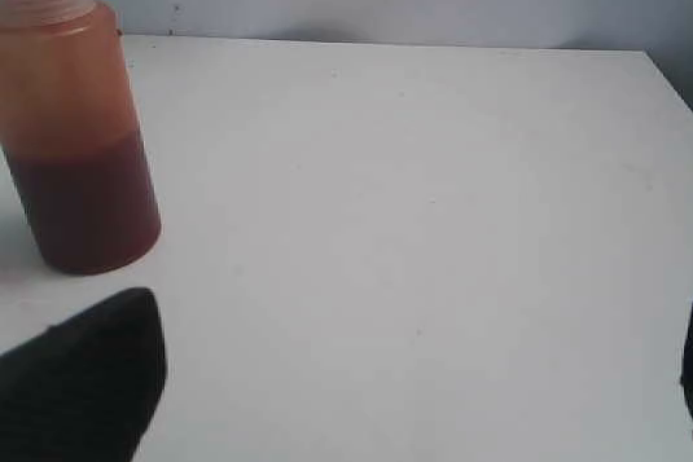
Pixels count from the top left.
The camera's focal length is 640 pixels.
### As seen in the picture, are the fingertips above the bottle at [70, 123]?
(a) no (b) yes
a

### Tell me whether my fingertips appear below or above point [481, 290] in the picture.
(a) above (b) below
b

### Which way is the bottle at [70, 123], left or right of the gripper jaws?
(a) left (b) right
a

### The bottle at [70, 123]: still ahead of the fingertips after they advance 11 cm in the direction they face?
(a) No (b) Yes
b

